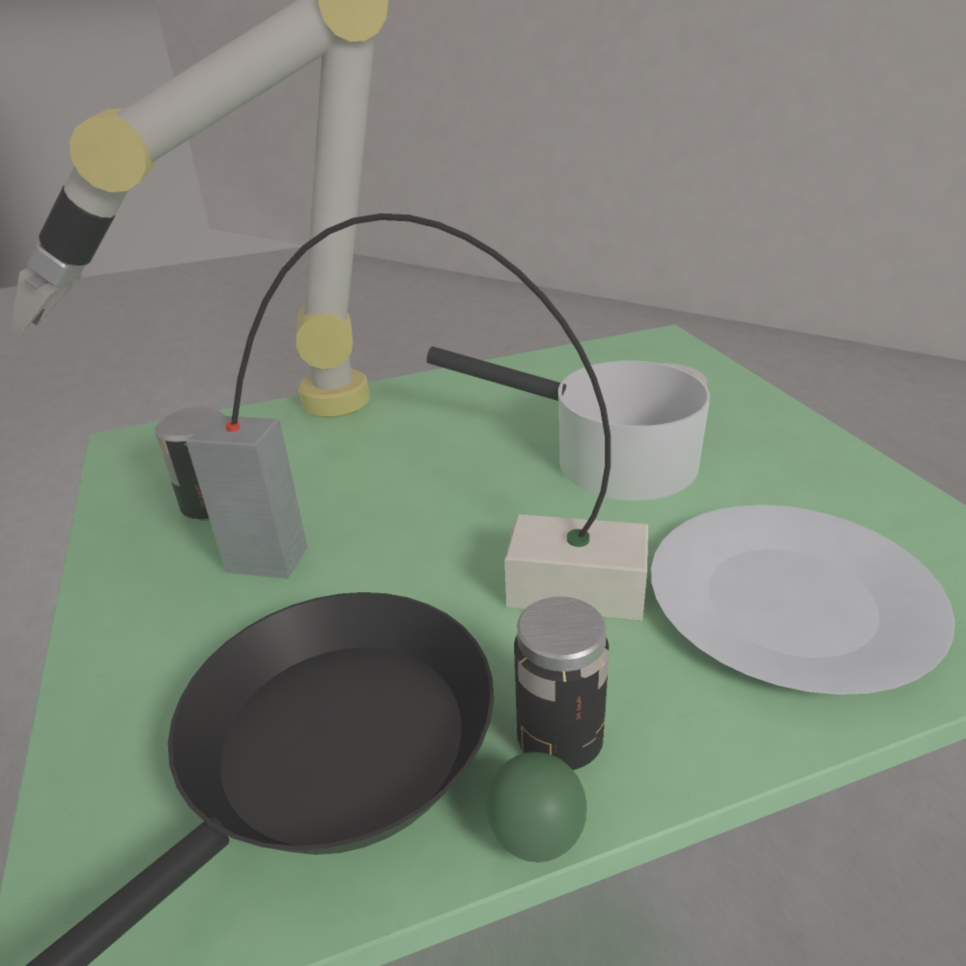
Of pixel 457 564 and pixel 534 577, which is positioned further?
pixel 457 564

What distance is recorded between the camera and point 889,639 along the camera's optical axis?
2.097ft

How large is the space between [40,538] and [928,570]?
7.787 feet

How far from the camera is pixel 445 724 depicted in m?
0.592

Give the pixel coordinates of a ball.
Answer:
[536,807]

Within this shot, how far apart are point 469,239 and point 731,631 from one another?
40.2cm

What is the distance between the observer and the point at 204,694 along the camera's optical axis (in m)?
0.592

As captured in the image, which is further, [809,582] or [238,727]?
[809,582]

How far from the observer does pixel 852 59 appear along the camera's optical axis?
276.0 cm

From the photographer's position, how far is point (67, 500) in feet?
8.067

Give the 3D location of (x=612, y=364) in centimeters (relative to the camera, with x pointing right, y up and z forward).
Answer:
(16.0, 14.6, 93.0)

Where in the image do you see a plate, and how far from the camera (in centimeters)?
(803,599), 69.1 centimeters

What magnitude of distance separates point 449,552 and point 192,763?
1.061 ft

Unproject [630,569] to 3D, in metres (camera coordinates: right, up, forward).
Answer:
(0.128, -0.075, 0.653)

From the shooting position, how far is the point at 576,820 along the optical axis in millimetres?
473

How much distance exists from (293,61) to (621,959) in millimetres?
1365

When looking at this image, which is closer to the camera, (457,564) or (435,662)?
(435,662)

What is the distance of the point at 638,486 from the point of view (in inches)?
32.78

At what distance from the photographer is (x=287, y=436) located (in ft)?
3.310
